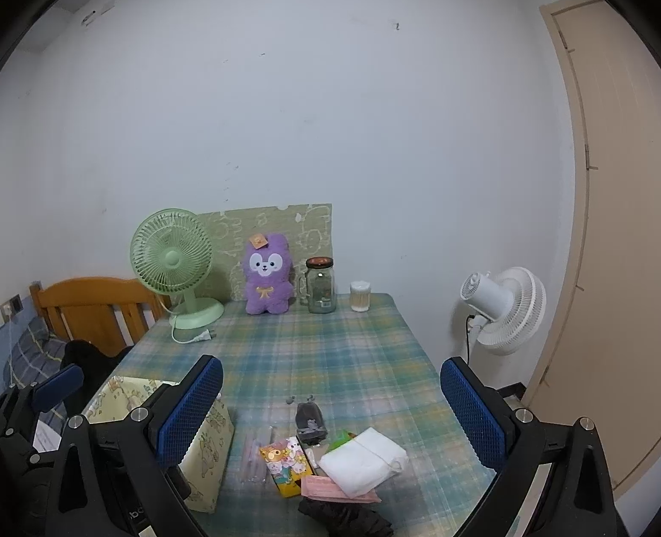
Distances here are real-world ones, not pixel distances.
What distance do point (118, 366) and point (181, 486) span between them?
24.17 inches

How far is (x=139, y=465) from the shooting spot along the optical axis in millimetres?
39

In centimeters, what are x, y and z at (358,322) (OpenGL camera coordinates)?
(7.1, -13.6, -65.8)

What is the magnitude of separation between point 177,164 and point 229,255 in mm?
336

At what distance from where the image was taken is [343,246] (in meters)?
0.79

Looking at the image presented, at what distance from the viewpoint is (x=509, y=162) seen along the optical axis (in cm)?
72.7

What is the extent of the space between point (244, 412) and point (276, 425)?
0.06 m

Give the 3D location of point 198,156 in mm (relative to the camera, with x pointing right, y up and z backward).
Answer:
(-390, 337, -660)

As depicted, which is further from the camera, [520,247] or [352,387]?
[520,247]

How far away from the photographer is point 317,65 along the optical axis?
604 millimetres

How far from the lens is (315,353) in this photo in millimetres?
537

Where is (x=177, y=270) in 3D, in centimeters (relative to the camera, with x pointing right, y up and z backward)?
(-36.4, 0.0, -55.2)

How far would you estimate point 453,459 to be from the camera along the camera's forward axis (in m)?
0.26

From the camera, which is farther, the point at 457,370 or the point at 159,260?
the point at 159,260

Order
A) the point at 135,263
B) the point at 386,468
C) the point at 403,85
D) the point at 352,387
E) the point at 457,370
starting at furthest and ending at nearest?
1. the point at 403,85
2. the point at 135,263
3. the point at 352,387
4. the point at 386,468
5. the point at 457,370

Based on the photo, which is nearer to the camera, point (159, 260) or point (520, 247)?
point (159, 260)

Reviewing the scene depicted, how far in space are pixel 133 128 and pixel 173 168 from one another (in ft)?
0.79

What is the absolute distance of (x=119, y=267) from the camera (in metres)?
0.72

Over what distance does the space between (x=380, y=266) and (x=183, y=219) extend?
22.72 inches

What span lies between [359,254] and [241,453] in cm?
62.8

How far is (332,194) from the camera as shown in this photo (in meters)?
0.74

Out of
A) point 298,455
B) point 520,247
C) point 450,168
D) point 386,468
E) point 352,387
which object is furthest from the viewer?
point 520,247

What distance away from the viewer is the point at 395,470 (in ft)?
0.75
